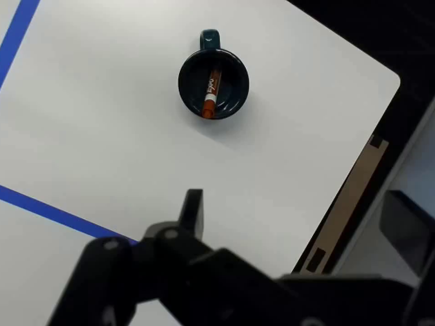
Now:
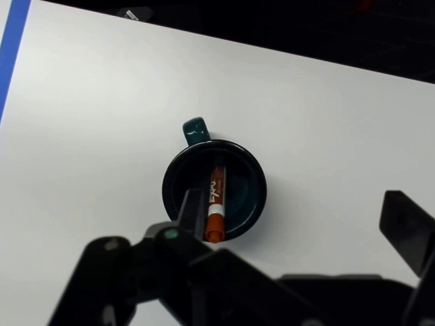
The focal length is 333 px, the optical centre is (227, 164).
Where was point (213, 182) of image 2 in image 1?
[212, 79]
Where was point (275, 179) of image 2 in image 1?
[250, 92]
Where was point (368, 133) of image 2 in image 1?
[321, 79]
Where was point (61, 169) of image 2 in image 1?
[94, 36]
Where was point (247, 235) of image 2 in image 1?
[220, 125]
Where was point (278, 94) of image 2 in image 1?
[270, 30]
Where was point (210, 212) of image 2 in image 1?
[207, 98]
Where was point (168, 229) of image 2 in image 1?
on the gripper
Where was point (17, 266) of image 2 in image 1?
[44, 101]
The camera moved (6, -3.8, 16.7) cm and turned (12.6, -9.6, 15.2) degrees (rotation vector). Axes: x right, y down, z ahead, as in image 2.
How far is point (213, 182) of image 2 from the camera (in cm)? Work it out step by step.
Same point in image 1: (212, 79)
Lens distortion: small
Corrected for the turn = (212, 79) rotated by (-12.6, 9.6, -15.2) degrees = (255, 153)
Disparity in x = 255 - 213 = 42 px
Pixels from centre = 255 - 227 = 28 px
Depth = (focal length × move right - pixels from centre × move ahead) / disparity = (333 × 6 - 28 × 16.7) / 42 = (1998 - 467.6) / 42 = 1530.4 / 42 = 36.4 cm
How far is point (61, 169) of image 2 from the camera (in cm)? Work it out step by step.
Same point in image 1: (94, 36)
Lens distortion: small
Corrected for the turn = (94, 36) rotated by (-12.6, 9.6, -15.2) degrees = (143, 146)
Disparity in x = 143 - 61 = 82 px
Pixels from centre = 143 - 227 = -84 px
Depth = (focal length × move right - pixels from centre × move ahead) / disparity = (333 × 6 - (-84) × 16.7) / 82 = (1998 - (-1402.8)) / 82 = 3400.8 / 82 = 41.5 cm
